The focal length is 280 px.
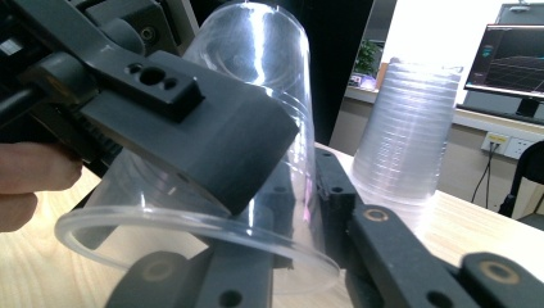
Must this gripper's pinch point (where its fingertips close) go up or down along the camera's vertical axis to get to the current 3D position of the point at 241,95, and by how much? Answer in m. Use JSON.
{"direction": "up", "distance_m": 0.018}

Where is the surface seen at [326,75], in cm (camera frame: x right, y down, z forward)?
(28.5, -40.7, 144.4)

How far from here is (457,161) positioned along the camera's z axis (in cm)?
134.2

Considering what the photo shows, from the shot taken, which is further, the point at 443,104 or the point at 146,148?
the point at 443,104

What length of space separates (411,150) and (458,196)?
1.44 meters

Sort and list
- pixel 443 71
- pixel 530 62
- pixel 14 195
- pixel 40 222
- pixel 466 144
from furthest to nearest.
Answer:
pixel 530 62
pixel 466 144
pixel 40 222
pixel 443 71
pixel 14 195

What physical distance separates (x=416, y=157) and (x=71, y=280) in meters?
0.26

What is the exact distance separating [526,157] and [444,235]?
77.7 cm

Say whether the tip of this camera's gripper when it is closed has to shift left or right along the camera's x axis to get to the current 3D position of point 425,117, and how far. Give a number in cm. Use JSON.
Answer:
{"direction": "right", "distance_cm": 9.2}

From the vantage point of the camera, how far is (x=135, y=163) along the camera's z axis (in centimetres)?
7.3

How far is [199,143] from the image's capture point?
49 millimetres

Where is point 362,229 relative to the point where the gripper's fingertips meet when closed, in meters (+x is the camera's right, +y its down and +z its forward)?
(0.013, 0.012, -0.045)

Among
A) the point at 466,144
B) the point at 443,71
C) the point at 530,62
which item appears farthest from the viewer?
the point at 530,62

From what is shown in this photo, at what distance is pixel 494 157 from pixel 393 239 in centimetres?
151.2

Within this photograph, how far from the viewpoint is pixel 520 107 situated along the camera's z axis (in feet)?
4.80

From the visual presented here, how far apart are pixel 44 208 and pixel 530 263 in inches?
20.40

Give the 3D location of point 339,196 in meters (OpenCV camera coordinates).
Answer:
(0.019, 0.012, 0.080)

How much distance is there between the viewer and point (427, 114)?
0.18 m

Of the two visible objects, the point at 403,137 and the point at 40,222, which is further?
the point at 40,222

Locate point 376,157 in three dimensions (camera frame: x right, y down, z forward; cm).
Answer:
(7.6, 0.3, 20.2)

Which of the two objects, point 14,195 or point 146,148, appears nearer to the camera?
point 146,148

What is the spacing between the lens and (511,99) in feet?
5.08

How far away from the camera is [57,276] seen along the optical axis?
198 mm

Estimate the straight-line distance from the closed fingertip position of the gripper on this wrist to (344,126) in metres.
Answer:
1.96

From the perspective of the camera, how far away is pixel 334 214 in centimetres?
8.0

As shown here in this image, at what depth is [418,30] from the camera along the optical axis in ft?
8.07

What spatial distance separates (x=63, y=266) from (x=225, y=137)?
0.23m
